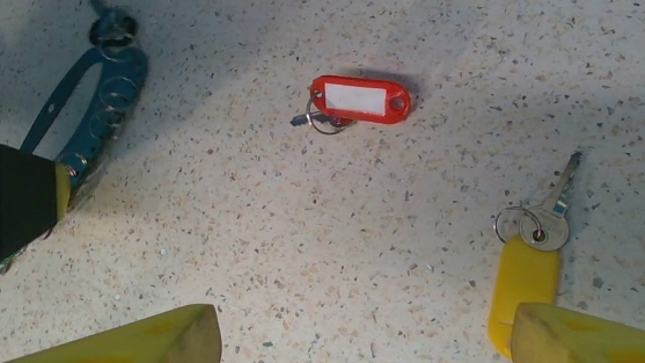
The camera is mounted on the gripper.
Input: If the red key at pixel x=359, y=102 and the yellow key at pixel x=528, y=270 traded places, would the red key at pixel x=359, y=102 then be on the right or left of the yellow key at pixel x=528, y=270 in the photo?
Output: right
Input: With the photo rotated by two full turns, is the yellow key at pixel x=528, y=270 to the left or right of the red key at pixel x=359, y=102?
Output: right
